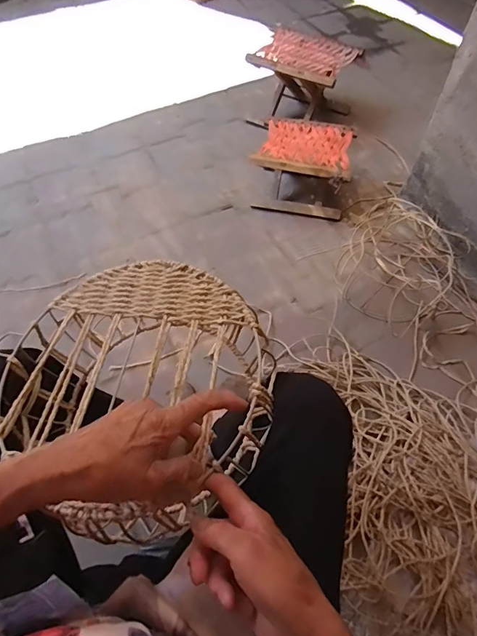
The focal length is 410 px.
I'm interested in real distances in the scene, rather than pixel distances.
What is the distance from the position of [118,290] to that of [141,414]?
8.37 inches

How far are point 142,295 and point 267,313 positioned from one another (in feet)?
2.072

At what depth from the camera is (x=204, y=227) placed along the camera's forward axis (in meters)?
1.288

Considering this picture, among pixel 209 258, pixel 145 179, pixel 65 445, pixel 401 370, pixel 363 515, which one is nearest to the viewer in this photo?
pixel 65 445

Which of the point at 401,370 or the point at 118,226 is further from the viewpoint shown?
the point at 118,226

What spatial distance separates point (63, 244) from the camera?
1.253 m

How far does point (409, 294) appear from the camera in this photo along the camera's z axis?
3.356 feet

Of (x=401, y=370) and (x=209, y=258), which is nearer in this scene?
(x=401, y=370)

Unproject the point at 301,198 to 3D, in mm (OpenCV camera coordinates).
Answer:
(208, -396, 1354)

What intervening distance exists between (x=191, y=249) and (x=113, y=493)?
3.396ft

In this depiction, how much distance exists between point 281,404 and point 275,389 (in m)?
0.025

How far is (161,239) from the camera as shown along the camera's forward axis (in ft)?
4.235

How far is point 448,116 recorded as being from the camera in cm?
102.8

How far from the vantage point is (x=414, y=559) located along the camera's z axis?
725mm

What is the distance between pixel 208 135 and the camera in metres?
1.507

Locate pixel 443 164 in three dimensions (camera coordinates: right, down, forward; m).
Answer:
(0.555, -0.417, 1.108)

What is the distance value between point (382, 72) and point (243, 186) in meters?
0.995

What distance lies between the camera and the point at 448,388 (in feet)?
3.228

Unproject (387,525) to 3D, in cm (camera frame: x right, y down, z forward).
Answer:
(28.1, 39.3, 77.2)

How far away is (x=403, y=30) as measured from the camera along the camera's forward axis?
2.025 m

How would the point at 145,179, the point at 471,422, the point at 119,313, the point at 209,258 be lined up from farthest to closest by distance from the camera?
1. the point at 145,179
2. the point at 209,258
3. the point at 471,422
4. the point at 119,313

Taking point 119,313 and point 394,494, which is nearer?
point 119,313

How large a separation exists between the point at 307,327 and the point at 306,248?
0.304 m
